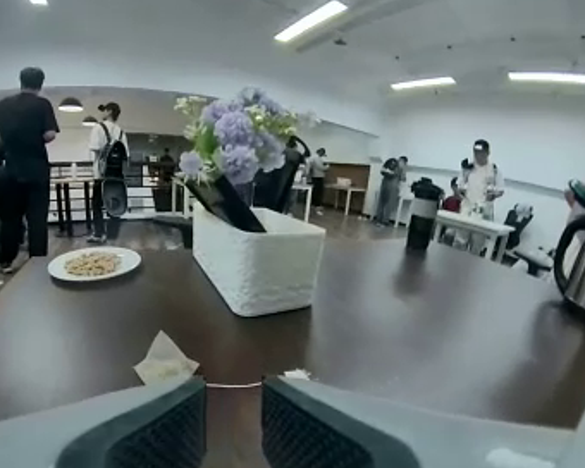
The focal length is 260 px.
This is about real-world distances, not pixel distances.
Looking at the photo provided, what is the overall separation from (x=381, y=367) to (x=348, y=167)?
6244mm

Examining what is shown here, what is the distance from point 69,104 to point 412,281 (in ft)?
16.176

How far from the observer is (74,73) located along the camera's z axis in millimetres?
2720

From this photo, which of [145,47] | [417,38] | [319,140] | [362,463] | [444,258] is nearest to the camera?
[362,463]

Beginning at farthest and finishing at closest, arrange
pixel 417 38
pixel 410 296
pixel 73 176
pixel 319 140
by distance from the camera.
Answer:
1. pixel 319 140
2. pixel 417 38
3. pixel 73 176
4. pixel 410 296

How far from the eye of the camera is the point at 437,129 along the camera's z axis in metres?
5.076

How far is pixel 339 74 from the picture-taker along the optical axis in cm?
530.4

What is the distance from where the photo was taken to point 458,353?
10.89 inches

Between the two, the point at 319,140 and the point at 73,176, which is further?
the point at 319,140

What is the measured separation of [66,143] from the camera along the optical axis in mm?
3153

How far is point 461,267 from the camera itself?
65.7 cm

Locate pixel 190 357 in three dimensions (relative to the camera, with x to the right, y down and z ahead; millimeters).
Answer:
(-93, 116, 214)

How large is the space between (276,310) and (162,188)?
4.682 meters

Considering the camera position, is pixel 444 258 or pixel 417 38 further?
pixel 417 38

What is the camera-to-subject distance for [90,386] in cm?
14.7

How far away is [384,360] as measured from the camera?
254 mm

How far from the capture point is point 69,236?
2647 millimetres

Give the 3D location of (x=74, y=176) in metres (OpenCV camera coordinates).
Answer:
(-2.906, -0.852, 2.754)

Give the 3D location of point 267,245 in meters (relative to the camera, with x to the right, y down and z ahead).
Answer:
(-0.028, 0.012, 0.290)

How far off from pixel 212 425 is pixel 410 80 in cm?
635.5

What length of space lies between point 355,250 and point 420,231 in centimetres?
28.0

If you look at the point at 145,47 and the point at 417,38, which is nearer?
the point at 145,47

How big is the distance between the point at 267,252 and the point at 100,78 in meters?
4.584
